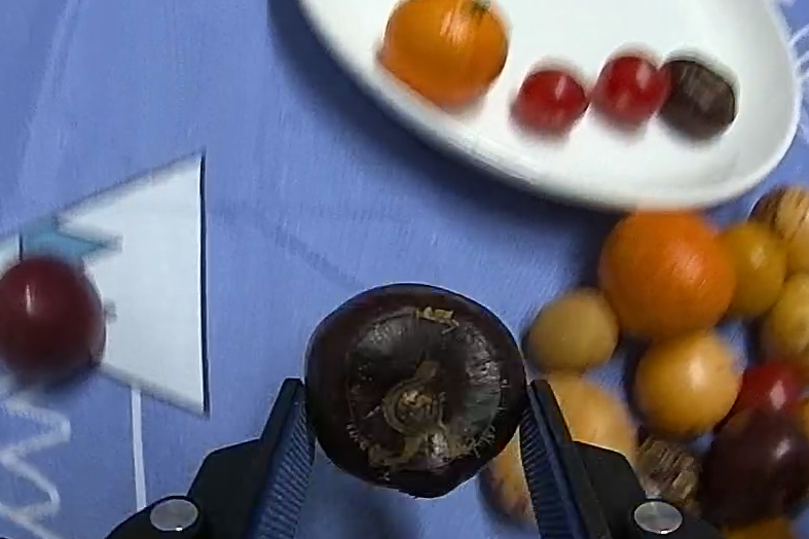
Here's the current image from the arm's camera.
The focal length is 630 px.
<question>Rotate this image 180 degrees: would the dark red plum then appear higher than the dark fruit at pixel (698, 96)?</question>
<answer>Yes.</answer>
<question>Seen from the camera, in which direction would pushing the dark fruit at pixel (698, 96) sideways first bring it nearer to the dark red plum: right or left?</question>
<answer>Left.</answer>
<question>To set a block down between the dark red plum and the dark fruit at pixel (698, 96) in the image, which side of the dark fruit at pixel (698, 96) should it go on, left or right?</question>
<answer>Left.</answer>
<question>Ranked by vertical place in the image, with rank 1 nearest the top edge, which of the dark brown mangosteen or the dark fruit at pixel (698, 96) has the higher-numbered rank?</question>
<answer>The dark brown mangosteen.</answer>
